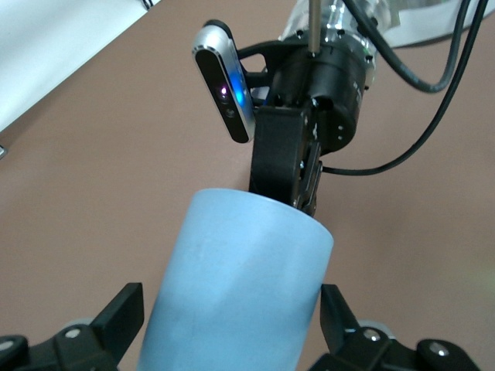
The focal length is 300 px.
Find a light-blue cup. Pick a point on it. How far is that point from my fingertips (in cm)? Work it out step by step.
Where the fingertips would meet: pixel (231, 302), depth: about 16.4 cm
Light-blue cup: pixel (240, 287), depth: about 12.2 cm
Forward = object depth - fingertip depth = 12.2 - 16.4 = -4.2 cm
Right of the fingertips: about 0.7 cm
Down from the fingertips: about -2.2 cm
Distance = sqrt(forward^2 + right^2 + down^2) = sqrt((-4.2)^2 + 0.7^2 + (-2.2)^2) = 4.8 cm
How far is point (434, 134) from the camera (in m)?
0.65
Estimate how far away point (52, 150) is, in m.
0.54
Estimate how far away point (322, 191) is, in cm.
58.0
